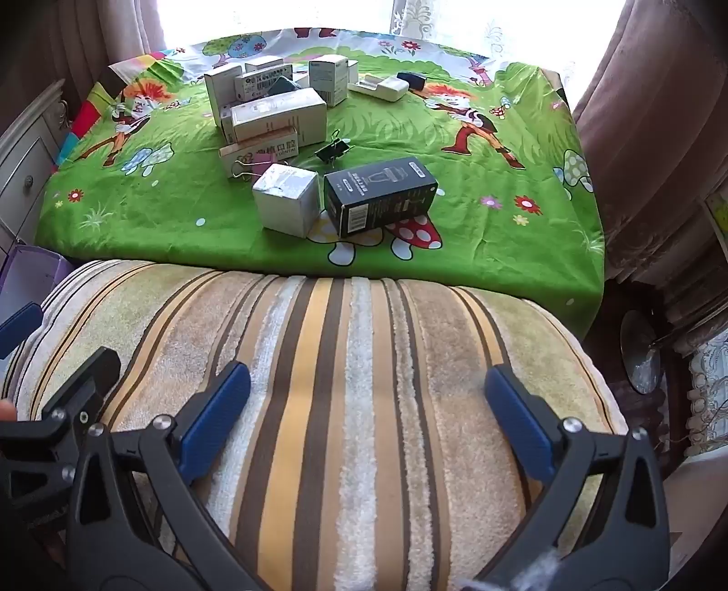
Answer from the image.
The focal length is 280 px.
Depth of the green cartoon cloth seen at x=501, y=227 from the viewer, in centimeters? approximately 24.3 centimeters
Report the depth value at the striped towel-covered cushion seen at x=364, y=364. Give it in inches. approximately 4.5 inches
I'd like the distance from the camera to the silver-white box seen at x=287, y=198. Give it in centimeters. approximately 18.1 centimeters
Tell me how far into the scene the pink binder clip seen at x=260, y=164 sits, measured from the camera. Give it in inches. approximately 8.8 inches
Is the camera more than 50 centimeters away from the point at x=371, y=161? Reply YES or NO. NO
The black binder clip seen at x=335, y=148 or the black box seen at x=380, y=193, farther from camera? the black binder clip
